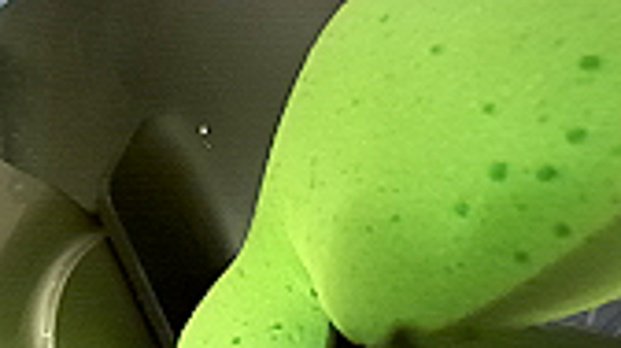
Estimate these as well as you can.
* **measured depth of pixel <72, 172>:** 27 cm
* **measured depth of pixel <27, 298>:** 14 cm
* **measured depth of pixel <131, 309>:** 16 cm
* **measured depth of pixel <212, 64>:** 19 cm
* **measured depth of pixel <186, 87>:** 20 cm
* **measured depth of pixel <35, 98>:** 28 cm
